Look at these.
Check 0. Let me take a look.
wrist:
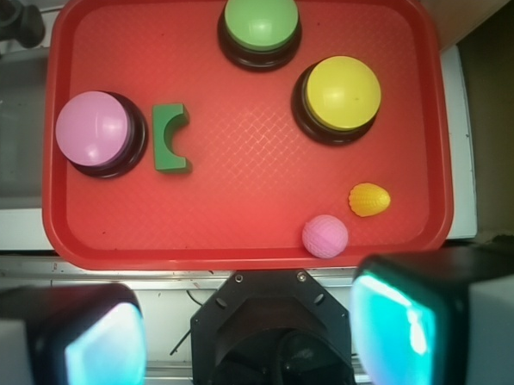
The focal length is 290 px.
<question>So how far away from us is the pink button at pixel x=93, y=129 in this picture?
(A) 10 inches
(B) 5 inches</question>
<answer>A</answer>
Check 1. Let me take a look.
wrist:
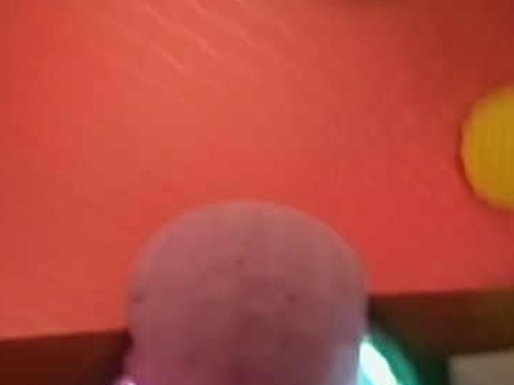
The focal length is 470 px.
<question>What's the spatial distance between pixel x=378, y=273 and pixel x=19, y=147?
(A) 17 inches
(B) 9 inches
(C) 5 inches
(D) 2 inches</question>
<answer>C</answer>
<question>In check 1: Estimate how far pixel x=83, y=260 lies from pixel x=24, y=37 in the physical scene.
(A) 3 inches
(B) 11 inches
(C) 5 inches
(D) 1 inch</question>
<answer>A</answer>
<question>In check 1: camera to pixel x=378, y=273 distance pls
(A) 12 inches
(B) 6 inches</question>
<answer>B</answer>
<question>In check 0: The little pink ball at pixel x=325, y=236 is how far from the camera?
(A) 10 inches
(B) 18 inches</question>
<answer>A</answer>
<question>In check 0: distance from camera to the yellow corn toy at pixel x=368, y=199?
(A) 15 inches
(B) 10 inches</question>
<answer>B</answer>
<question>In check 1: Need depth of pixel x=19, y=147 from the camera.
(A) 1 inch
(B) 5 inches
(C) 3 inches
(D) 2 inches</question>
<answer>B</answer>
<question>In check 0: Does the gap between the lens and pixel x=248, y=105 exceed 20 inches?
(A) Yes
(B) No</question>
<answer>B</answer>
